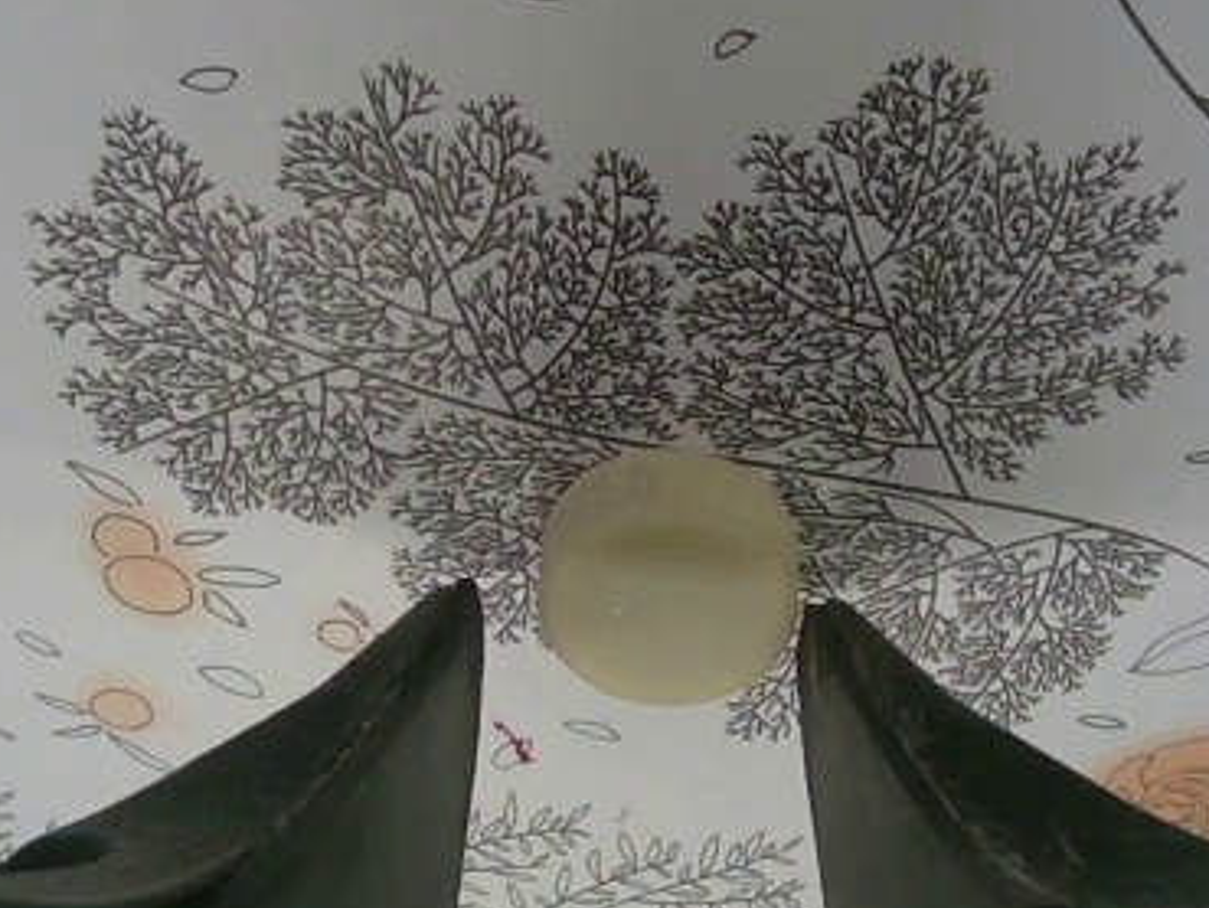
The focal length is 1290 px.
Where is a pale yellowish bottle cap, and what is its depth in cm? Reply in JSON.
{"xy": [668, 576], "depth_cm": 13.6}
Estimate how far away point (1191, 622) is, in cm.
15.6
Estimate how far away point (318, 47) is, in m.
0.121
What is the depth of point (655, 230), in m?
0.131
